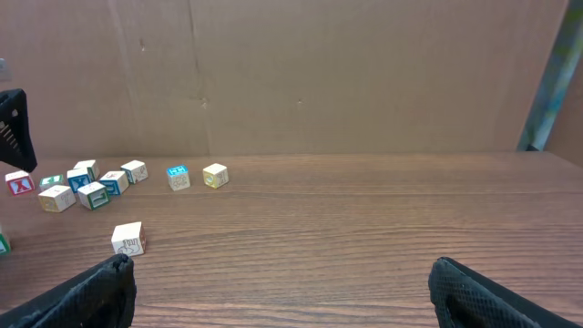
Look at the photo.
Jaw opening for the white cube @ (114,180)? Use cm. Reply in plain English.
The real width of the white cube @ (114,180) is roughly 3.5 cm.
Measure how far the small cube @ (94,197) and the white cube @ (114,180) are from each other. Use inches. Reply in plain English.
Between the small cube @ (94,197) and the white cube @ (114,180), the distance is 1.6 in.
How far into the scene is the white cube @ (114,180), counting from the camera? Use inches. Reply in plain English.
The distance from the camera to the white cube @ (114,180) is 19.1 in.
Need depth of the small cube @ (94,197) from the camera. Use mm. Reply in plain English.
The small cube @ (94,197) is at a depth of 453 mm.
